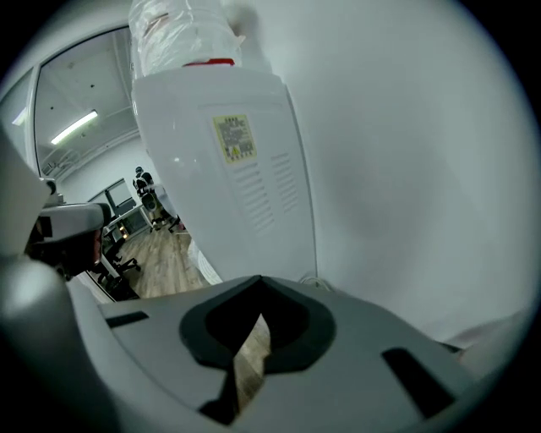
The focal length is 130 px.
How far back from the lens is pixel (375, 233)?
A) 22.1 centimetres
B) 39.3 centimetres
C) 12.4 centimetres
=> A)
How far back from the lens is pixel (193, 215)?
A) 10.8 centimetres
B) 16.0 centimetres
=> B)
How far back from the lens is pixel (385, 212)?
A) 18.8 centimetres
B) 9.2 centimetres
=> A)
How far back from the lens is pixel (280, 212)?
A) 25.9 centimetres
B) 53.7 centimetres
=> A)
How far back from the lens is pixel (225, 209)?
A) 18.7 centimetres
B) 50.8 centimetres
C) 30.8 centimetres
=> A)
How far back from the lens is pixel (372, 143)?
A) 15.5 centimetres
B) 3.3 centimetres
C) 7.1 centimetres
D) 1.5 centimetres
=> A)
